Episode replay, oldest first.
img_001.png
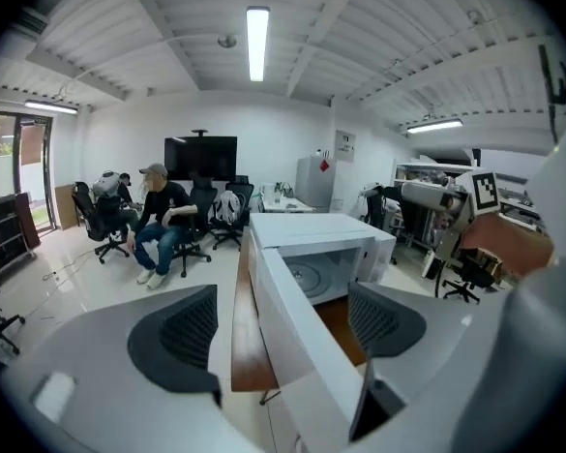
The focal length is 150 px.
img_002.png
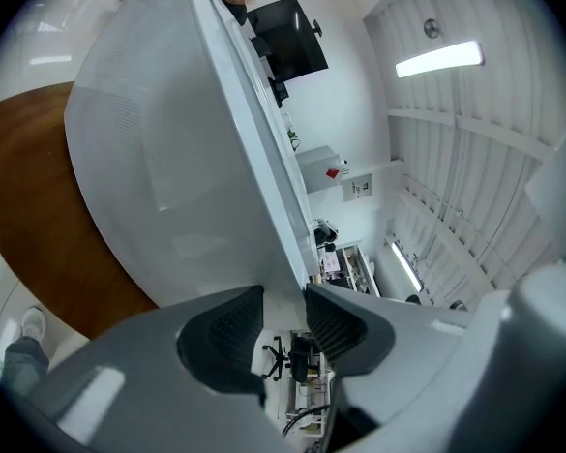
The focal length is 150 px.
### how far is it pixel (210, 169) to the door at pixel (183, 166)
That's roughly 1.7 cm.

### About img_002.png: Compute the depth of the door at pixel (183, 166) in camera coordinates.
Roughly 6.5 cm.

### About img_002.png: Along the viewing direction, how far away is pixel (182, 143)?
Around 5.9 cm.

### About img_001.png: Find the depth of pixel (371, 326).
Depth: 6.1 cm.

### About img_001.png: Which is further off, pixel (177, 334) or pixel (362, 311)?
Pixel (362, 311) is deeper.

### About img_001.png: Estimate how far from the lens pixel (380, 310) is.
Depth: 5.6 cm.

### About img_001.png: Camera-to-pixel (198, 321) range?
Looks like 6.3 cm.

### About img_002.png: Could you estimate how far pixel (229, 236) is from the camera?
It's about 8.3 cm away.

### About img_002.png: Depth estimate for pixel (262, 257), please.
Estimated at 8.8 cm.

